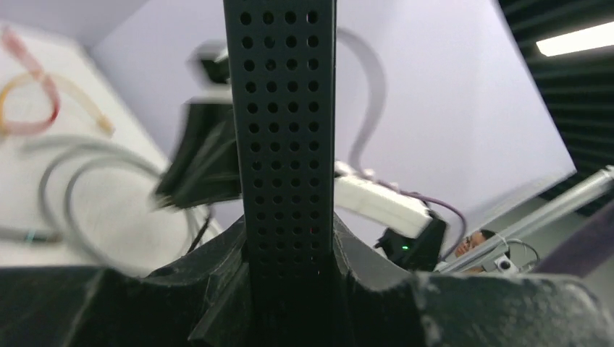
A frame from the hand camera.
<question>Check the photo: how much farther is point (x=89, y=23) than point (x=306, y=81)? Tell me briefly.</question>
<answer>By about 62.8 centimeters.</answer>
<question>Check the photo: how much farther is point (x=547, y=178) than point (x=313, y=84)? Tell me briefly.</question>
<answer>By about 84.7 centimeters.</answer>
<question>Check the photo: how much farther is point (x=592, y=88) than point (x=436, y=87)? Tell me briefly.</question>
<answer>By about 163.9 centimeters.</answer>
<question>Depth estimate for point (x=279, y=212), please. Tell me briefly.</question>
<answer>Roughly 8.9 centimeters.</answer>
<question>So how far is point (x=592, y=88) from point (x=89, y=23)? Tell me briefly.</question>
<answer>Approximately 335.2 centimeters.</answer>
